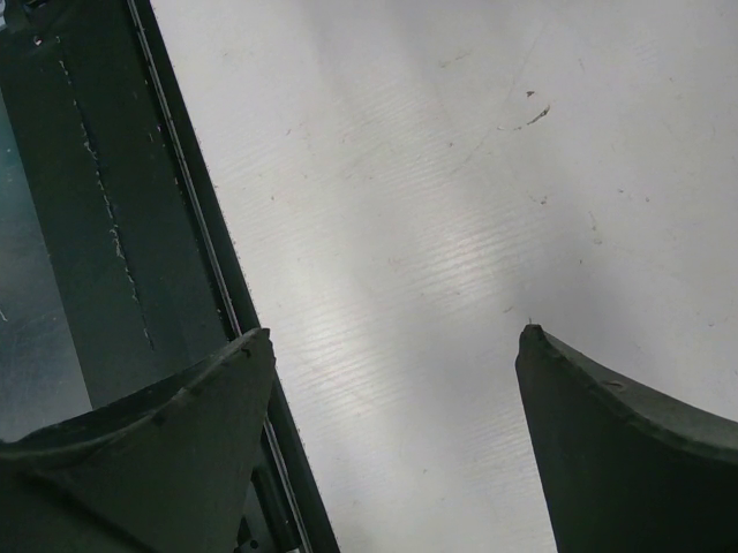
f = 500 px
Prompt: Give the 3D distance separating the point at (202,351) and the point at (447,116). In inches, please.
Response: 9.7

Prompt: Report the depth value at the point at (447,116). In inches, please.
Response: 13.2

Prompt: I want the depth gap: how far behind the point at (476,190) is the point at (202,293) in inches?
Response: 2.0

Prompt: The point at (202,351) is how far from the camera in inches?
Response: 14.9

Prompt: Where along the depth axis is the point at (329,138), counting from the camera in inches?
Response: 14.0

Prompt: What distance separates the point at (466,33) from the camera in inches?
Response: 13.1

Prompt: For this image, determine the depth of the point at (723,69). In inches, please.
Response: 11.5

